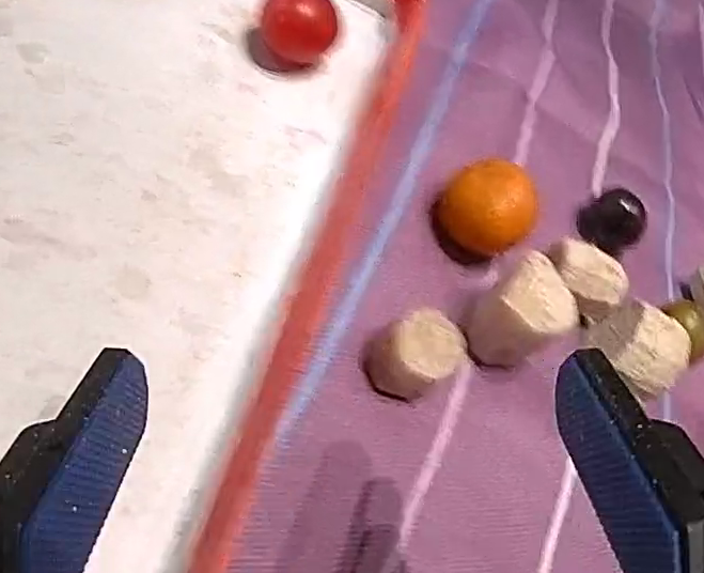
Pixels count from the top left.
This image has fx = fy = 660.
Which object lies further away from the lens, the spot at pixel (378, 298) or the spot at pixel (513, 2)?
Farther: the spot at pixel (513, 2)
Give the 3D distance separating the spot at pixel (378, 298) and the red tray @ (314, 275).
Just about 0.033 metres.
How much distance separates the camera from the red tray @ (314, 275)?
0.180 metres, roughly.
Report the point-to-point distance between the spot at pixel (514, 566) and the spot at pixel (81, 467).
About 0.135 metres.
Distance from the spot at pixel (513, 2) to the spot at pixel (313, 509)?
Close to 0.296 metres.
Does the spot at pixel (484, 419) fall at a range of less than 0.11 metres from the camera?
Nope
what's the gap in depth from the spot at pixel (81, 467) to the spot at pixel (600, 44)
Estimated 0.279 metres.
